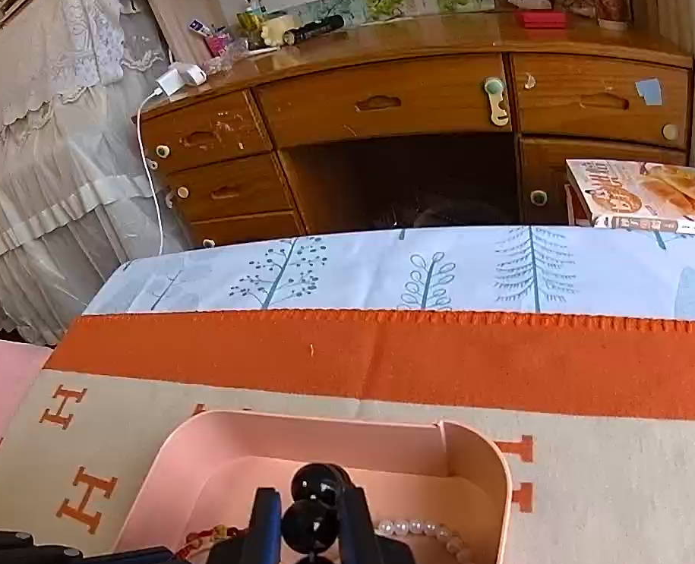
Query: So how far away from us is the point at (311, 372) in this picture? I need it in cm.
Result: approx. 30.4 centimetres
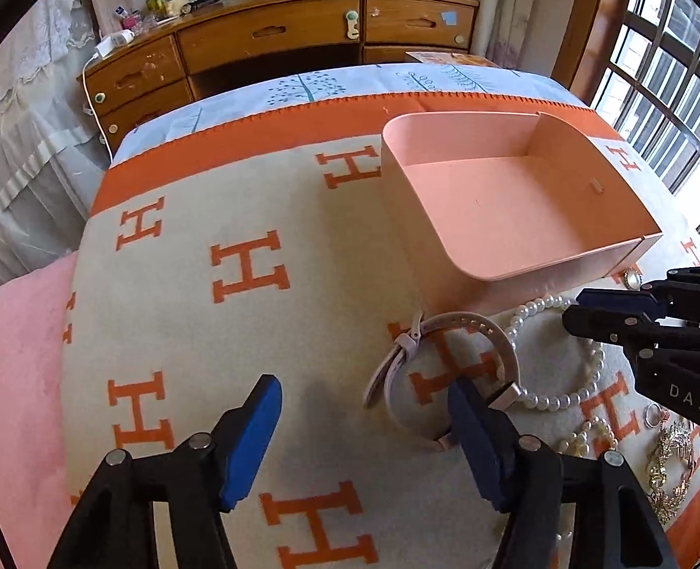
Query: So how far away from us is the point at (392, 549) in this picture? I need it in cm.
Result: approx. 10.2 centimetres
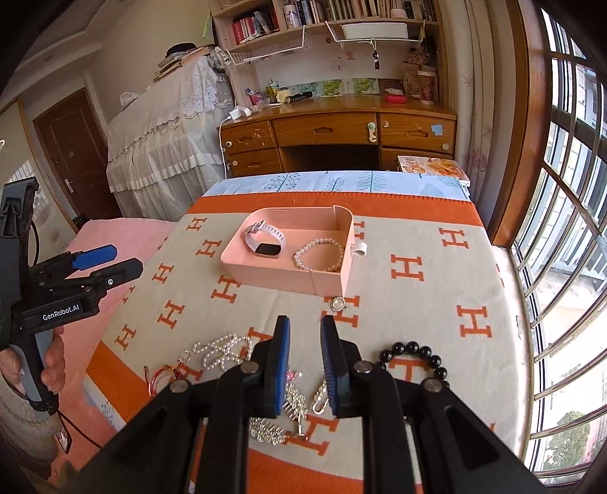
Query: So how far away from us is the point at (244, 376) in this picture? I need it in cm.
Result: approx. 7.2 centimetres
